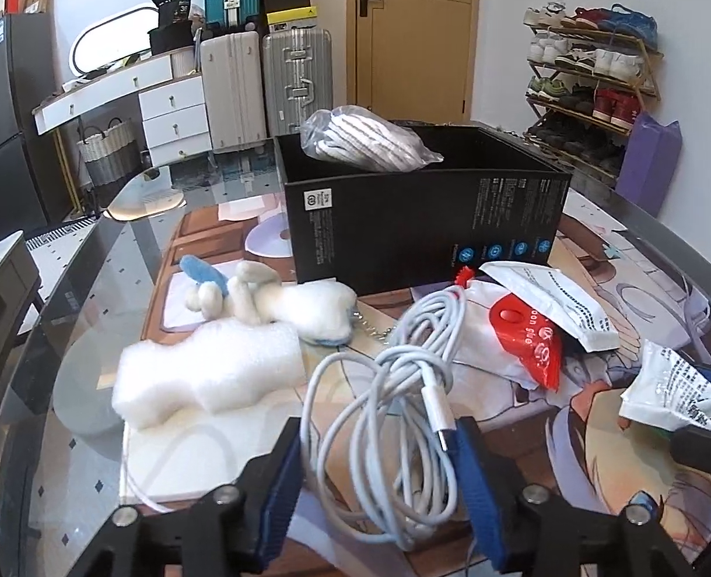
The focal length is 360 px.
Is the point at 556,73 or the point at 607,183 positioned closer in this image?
the point at 607,183

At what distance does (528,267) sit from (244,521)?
19.6cm

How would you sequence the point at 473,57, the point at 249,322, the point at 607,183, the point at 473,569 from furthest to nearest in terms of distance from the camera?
1. the point at 473,57
2. the point at 607,183
3. the point at 249,322
4. the point at 473,569

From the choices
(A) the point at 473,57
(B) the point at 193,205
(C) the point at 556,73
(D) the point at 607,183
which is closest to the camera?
(B) the point at 193,205

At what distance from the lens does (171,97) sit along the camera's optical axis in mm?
1456

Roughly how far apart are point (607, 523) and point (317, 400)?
0.405 feet

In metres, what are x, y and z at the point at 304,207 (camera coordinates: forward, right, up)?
(0.166, -0.024, 0.039)

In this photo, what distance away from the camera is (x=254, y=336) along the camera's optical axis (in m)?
0.153

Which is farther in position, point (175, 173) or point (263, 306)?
point (175, 173)

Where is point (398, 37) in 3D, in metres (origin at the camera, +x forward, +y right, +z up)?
(1.952, 0.241, 1.697)

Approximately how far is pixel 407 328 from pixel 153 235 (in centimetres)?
27.3

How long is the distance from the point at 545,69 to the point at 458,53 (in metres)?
0.845

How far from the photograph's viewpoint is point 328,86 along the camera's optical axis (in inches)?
64.75

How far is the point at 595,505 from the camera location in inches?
3.95

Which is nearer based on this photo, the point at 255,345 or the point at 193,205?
the point at 255,345

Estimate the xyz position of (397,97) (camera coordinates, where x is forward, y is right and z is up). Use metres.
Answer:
(2.238, 0.265, 1.342)

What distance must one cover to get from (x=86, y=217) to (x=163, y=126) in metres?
0.672

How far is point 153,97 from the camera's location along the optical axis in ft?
4.655

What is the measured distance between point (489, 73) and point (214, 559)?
107.46 inches

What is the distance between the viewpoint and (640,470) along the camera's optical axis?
10.8 centimetres

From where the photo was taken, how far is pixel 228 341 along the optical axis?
0.489 feet

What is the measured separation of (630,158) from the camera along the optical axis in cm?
102.9

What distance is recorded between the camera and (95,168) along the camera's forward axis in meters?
1.502
